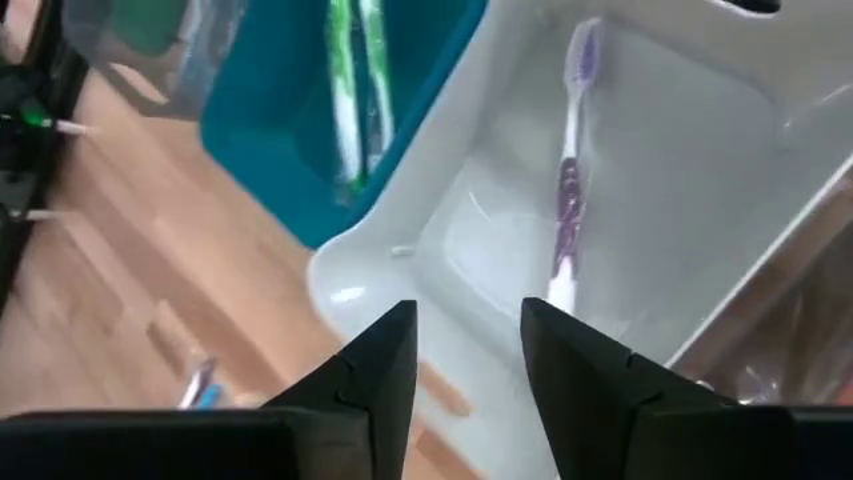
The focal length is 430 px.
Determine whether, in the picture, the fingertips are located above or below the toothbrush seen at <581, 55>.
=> below
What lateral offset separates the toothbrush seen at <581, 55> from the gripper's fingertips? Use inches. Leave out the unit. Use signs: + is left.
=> -2.4
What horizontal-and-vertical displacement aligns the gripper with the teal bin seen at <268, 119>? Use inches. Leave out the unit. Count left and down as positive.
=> (4.8, -1.2)
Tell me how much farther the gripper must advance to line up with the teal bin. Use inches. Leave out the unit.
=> 7.8
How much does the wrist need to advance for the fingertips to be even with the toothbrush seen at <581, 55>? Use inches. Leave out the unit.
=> 5.2
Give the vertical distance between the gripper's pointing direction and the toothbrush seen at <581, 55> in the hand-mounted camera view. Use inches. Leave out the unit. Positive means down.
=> -2.6
